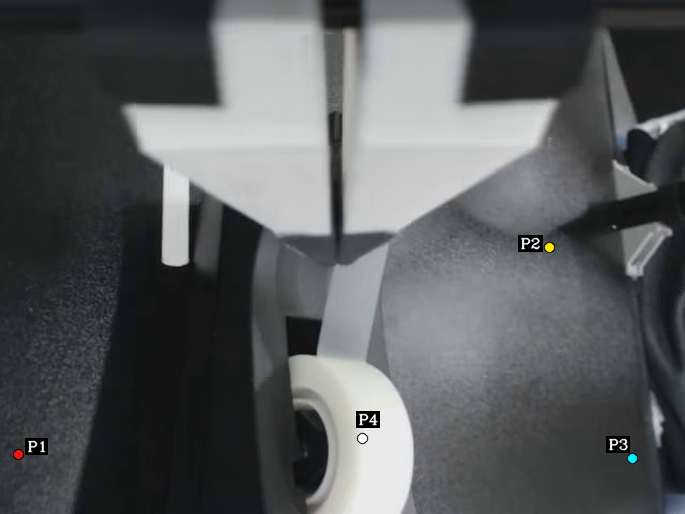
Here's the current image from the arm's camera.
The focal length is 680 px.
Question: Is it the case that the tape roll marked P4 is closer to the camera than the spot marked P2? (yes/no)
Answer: yes

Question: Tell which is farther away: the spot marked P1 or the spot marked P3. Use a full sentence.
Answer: Of the spot marked P1 and the spot marked P3, the more distant from the viewpoint is the spot marked P3.

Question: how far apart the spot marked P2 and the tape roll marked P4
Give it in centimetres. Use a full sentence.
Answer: The distance from the spot marked P2 to the tape roll marked P4 is 23.4 cm.

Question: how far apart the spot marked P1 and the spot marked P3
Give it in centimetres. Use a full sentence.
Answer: The vector from the spot marked P1 to the spot marked P3 has a length of 33.0 cm.

